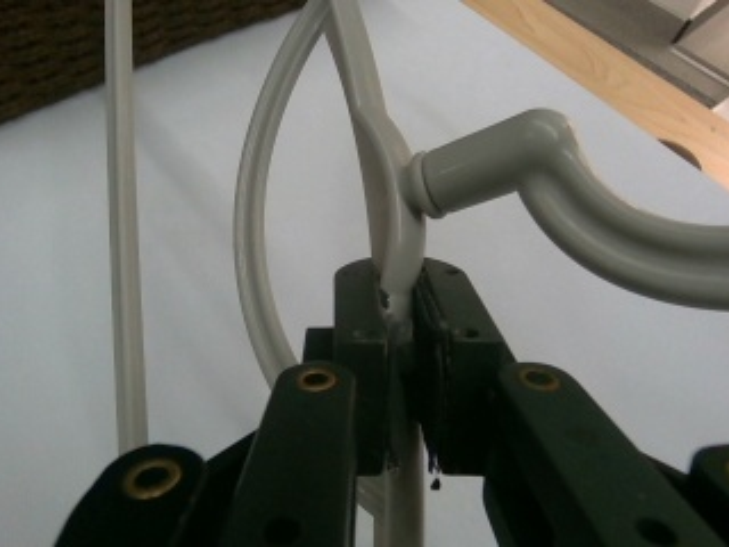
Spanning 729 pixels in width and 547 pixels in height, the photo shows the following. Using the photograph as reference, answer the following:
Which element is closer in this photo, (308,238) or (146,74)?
(308,238)

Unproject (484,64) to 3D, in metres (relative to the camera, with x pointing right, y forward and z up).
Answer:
(0.096, 0.397, 0.167)

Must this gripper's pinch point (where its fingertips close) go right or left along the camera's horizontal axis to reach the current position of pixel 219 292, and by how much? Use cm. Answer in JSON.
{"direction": "left", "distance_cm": 8.9}

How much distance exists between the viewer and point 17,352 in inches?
9.96

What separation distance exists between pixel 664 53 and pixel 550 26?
1.287 m

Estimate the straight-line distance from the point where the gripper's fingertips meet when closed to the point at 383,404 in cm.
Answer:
3.8

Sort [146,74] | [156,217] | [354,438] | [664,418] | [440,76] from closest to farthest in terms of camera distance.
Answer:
[354,438], [664,418], [156,217], [146,74], [440,76]

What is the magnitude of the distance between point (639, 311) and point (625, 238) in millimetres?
254

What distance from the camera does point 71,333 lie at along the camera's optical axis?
261mm

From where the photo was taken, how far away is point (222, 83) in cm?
36.1

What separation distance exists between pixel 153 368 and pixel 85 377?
34mm

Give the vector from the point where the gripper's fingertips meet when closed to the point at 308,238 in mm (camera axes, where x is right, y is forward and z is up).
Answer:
(-41, 191, 28)

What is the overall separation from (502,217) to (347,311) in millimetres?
257

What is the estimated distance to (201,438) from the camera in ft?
0.793

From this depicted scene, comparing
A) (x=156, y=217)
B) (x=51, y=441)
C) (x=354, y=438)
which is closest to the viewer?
(x=354, y=438)

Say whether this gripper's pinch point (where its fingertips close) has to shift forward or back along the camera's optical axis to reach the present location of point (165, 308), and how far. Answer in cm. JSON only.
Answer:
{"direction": "forward", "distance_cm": 16.0}

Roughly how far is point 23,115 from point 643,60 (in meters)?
1.600

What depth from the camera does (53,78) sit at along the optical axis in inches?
12.64

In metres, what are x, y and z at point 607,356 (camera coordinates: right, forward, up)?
(0.137, 0.281, -0.047)

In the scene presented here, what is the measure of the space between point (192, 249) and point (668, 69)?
5.250 ft

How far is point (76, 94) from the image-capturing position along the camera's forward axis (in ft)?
1.122

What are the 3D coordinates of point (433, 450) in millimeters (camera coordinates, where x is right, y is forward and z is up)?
(11, 80, -29)

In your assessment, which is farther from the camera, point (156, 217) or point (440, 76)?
point (440, 76)

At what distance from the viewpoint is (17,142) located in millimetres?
317

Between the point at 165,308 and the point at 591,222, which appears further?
the point at 165,308

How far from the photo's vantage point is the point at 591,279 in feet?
1.003

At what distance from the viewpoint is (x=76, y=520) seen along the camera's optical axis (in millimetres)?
50
